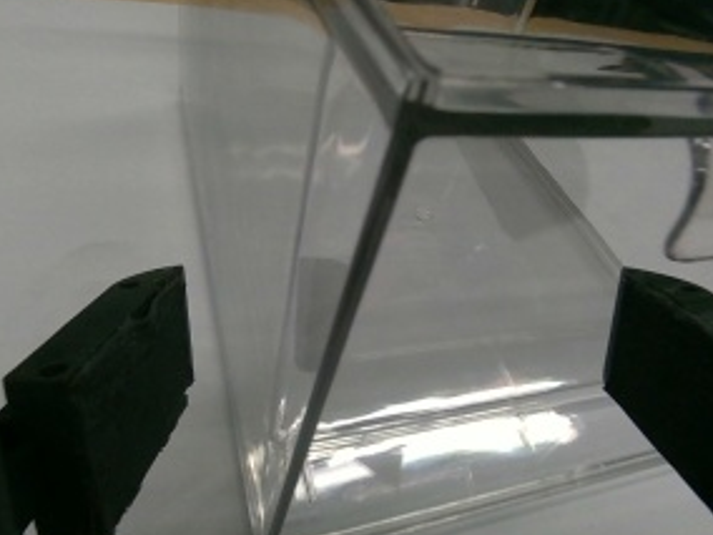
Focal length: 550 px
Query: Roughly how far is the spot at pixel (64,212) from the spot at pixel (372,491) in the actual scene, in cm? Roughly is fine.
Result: 13 centimetres
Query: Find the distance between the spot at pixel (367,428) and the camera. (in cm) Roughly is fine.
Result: 15 centimetres
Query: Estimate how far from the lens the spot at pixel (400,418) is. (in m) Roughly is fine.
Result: 0.15 metres
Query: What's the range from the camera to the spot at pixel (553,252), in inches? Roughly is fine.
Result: 8 inches
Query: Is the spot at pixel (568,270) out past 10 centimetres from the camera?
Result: yes
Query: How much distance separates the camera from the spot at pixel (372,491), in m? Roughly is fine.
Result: 0.13 metres
